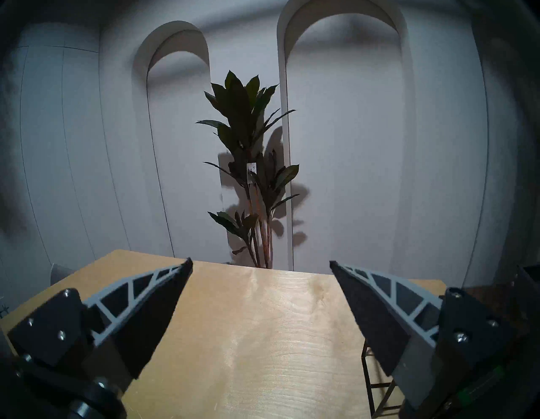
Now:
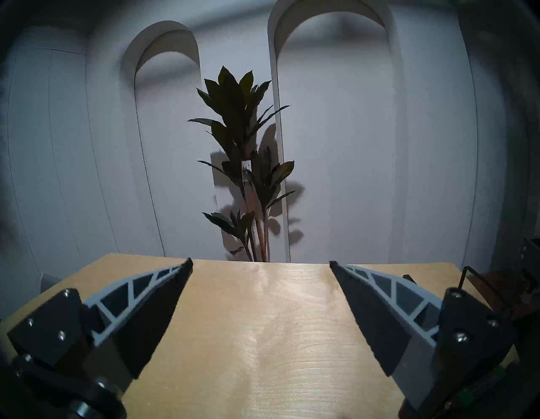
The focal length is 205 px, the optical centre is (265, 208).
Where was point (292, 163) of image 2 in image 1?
[297, 167]
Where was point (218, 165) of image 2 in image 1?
[225, 166]
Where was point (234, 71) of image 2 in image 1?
[241, 76]
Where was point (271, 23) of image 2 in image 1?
[280, 25]
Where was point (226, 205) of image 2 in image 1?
[232, 205]
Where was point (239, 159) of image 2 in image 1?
[245, 162]
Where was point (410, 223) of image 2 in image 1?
[414, 232]
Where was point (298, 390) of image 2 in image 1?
[267, 394]
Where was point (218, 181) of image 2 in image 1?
[224, 181]
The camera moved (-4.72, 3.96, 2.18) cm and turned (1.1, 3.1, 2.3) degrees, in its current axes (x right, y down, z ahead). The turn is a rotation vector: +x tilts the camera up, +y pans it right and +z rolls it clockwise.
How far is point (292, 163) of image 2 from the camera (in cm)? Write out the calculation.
In image 1: (297, 167)
Lens distortion: small
Corrected for the turn = (297, 167) rotated by (-1.1, -3.1, -2.3) degrees = (284, 170)
Parallax in x = 284 - 292 = -8 px, too small to triangulate
Depth ~ 124.9 cm
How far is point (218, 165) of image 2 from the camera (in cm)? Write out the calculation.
In image 1: (225, 166)
Lens distortion: small
Corrected for the turn = (225, 166) rotated by (-1.1, -3.1, -2.3) degrees = (212, 171)
Parallax in x = 212 - 218 = -6 px, too small to triangulate
Depth ~ 146.7 cm
